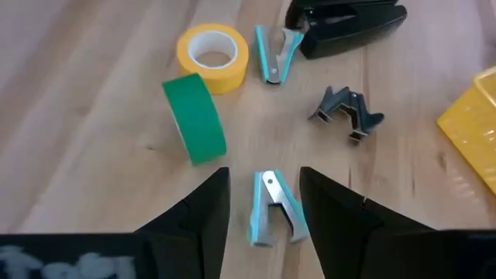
Prompt: If a cursor moved straight across the picture from left to right, would it pass the yellow roll at pixel 209,38 before the black stapler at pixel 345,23?
Response: yes

Prompt: Calling sorted(objects, key=lambda o: o.y) on pixel coordinates with y pointing down, which is last, the green tape roll at pixel 188,96 or the yellow roll at pixel 209,38?
Response: the green tape roll

Prompt: If the photo were rotated 180 degrees, would the black stapler be to the left or right of the green tape roll at pixel 188,96?
Response: left

Prompt: Relative to the green tape roll at pixel 188,96, does the black stapler belong to the foreground or the background of the shot?
Response: the background

Prompt: Sweeping right in the camera image, does the gripper travel away from or toward the yellow roll at pixel 209,38?
Response: away from

Prompt: If this camera image were flipped horizontally once, which side of the green tape roll at pixel 188,96 would the teal staple remover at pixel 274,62 be on: left or right?
Response: left

